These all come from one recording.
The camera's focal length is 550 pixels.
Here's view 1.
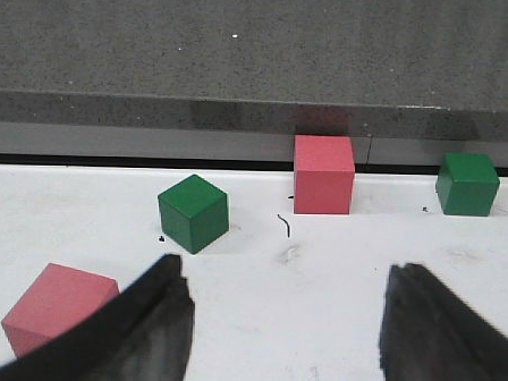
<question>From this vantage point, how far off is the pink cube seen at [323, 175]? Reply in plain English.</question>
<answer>From the viewpoint of this photo, the pink cube seen at [323, 175] is 0.553 m away.</answer>
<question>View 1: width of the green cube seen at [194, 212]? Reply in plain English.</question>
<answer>The green cube seen at [194, 212] is approximately 0.073 m in width.</answer>
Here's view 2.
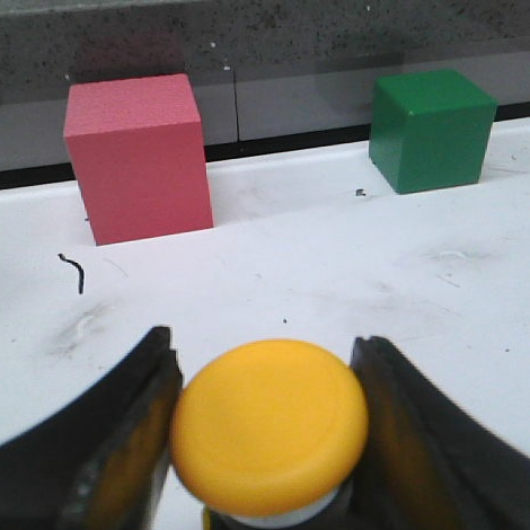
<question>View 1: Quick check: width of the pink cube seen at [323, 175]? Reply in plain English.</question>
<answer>Side to side, the width of the pink cube seen at [323, 175] is about 0.060 m.</answer>
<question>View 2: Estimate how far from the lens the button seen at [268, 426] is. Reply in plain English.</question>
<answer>The camera is separated from the button seen at [268, 426] by 0.097 m.</answer>
